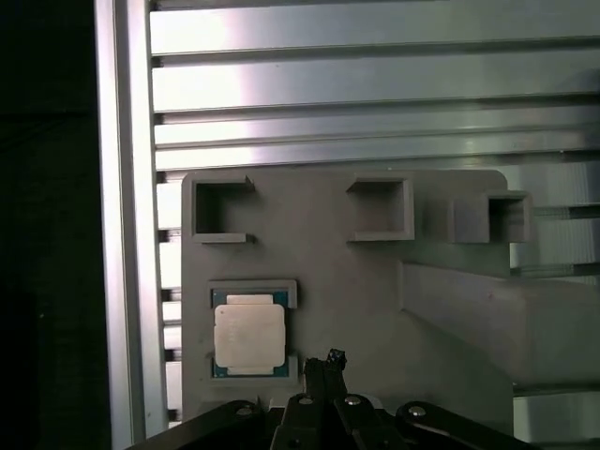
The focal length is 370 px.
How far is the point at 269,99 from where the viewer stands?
254 mm

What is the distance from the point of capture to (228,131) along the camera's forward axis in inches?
9.97

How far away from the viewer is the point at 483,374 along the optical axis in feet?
0.805

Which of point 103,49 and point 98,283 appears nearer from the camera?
point 103,49

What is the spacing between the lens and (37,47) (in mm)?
1085

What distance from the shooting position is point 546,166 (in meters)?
0.257

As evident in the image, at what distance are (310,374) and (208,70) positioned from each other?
0.209m

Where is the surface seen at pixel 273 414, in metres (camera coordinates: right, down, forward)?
(-0.008, 0.057, 0.114)

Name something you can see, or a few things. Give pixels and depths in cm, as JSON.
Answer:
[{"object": "cpu", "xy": [248, 335], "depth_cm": 22.7}]

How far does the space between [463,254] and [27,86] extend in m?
1.311

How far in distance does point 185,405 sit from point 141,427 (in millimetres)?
38

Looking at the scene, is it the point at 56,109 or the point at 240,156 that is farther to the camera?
the point at 56,109

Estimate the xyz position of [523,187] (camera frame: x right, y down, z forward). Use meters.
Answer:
(0.156, -0.030, 0.256)

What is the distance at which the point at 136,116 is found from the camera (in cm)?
25.2

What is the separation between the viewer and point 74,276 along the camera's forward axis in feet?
3.524

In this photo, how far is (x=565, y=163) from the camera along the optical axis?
25.7 cm

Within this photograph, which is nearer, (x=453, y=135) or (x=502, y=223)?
(x=502, y=223)

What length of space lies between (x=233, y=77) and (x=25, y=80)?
1176mm
